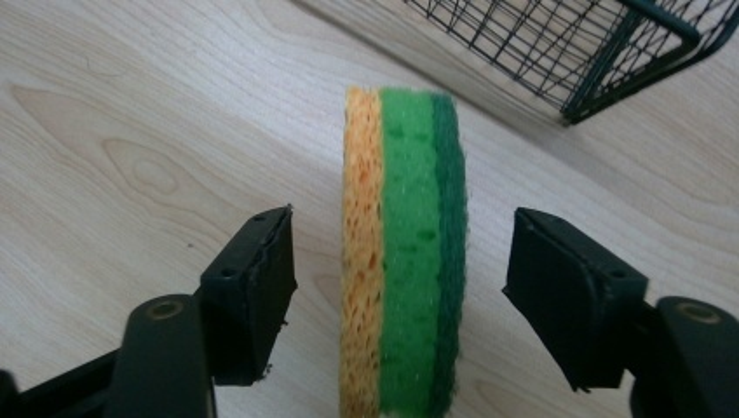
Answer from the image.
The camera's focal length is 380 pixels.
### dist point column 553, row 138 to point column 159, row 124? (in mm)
190 millimeters

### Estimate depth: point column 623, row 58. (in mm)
177 millimeters

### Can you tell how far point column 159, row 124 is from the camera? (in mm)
184 millimeters

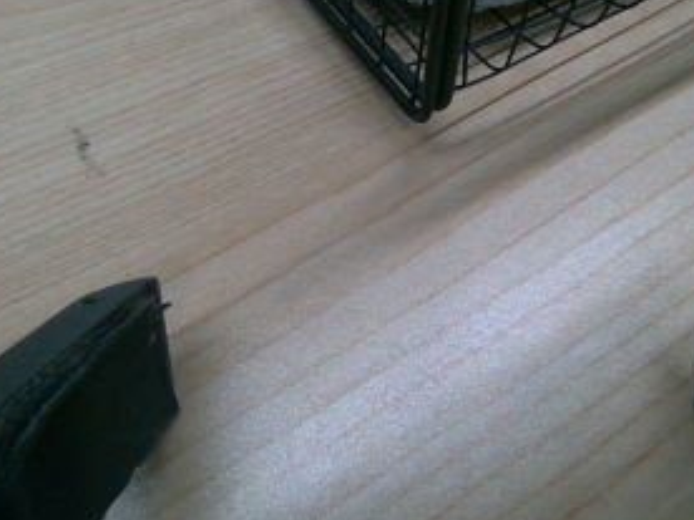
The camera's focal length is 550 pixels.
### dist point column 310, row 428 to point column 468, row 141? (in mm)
70 millimeters

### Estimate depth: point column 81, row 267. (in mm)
111 millimeters

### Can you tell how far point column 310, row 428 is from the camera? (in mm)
94 millimeters

